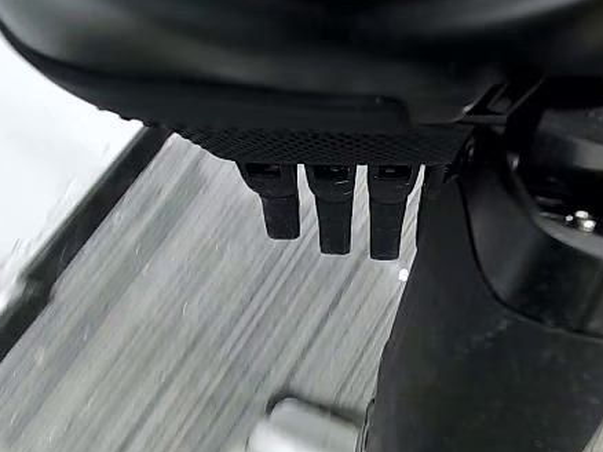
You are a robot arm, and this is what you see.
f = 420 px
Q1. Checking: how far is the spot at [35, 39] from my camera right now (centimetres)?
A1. ~5.6 centimetres

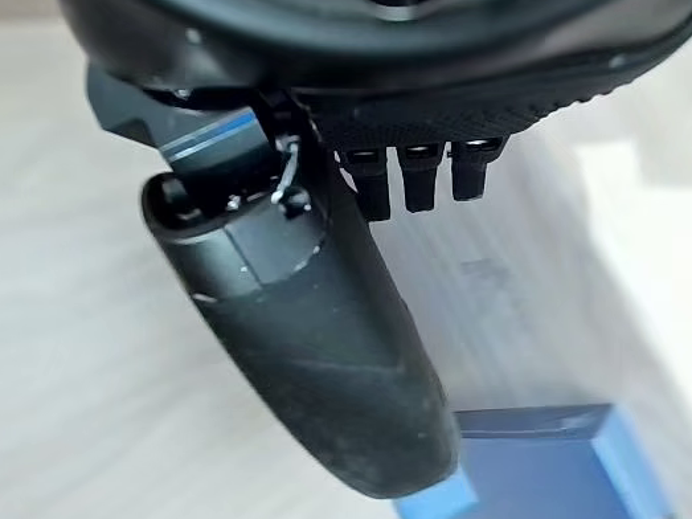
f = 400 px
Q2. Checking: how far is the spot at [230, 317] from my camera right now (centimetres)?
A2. ~6.8 centimetres

